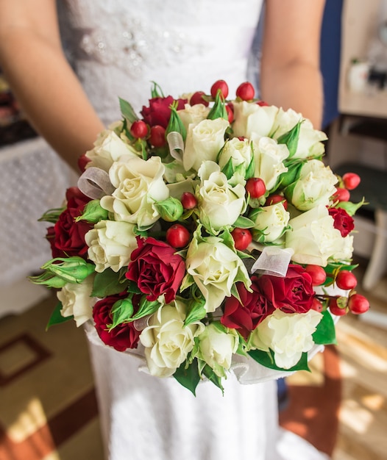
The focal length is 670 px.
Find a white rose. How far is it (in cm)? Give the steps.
Location: (214, 270)
Edges: (194, 237), (225, 296)
Span in pixels = sqrt((225 - 194)^2 + (296 - 237)^2) = 67 px
Real span ≈ 4.7 cm
Depth = focal length * real span / span in pixels = 670 * 4.7 / 67 = 47.0 cm
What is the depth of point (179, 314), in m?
0.500
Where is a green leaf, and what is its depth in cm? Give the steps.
Location: (271, 361)
Edges: (249, 354), (308, 366)
Span in pixels = sqrt((308 - 249)^2 + (366 - 354)^2) = 60 px
Real span ≈ 4.9 cm
Depth = focal length * real span / span in pixels = 670 * 4.9 / 60 = 54.7 cm
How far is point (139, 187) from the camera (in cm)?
48.4
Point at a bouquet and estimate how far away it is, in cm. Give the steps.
Location: (207, 236)
Edges: (48, 233), (352, 239)
Span in pixels = sqrt((352 - 48)^2 + (239 - 233)^2) = 304 px
Real span ≈ 22.9 cm
Depth = focal length * real span / span in pixels = 670 * 22.9 / 304 = 50.5 cm
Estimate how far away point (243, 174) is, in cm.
50.1
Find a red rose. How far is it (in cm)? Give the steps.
Location: (70, 227)
Edges: (65, 256), (78, 188)
Span in pixels = sqrt((78 - 65)^2 + (256 - 188)^2) = 69 px
Real span ≈ 5.3 cm
Depth = focal length * real span / span in pixels = 670 * 5.3 / 69 = 51.5 cm
